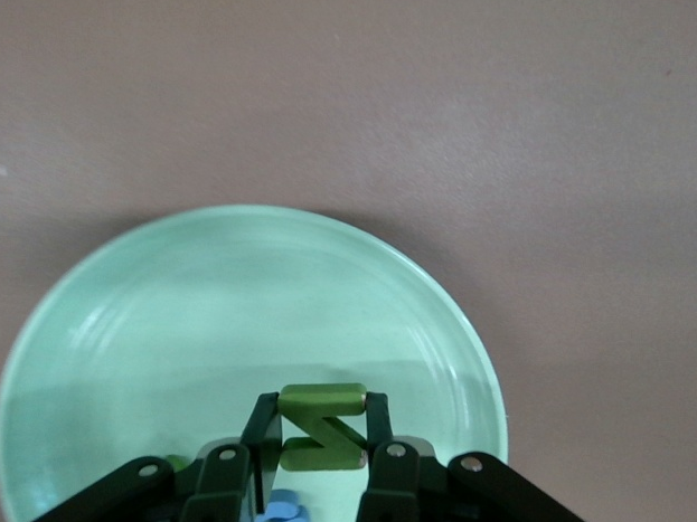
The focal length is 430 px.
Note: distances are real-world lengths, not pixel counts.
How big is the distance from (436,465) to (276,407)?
0.059 m

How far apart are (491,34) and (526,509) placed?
0.541 ft

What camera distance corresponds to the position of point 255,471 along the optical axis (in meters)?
0.123

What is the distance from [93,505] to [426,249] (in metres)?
0.138

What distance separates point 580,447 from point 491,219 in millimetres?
112

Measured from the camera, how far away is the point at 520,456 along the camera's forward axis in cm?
19.5

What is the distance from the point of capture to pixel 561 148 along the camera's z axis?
176mm

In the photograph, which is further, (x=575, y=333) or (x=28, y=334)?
(x=575, y=333)

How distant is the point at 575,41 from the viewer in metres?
0.171

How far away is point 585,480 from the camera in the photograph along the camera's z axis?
0.196m

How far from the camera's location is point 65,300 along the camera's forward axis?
16.1 cm

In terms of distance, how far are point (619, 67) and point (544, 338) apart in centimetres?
11.5

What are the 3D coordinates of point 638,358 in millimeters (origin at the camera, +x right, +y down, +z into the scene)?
(128, 43, 189)

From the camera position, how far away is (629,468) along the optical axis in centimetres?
19.6

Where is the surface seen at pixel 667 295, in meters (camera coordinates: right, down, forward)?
(0.138, 0.015, 0.185)

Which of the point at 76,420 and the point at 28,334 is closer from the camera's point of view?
the point at 28,334

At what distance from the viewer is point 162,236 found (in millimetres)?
159

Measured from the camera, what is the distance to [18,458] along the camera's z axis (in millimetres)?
170

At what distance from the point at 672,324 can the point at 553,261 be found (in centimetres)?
6.2

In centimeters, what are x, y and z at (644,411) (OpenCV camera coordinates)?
(13.3, 6.8, 19.2)
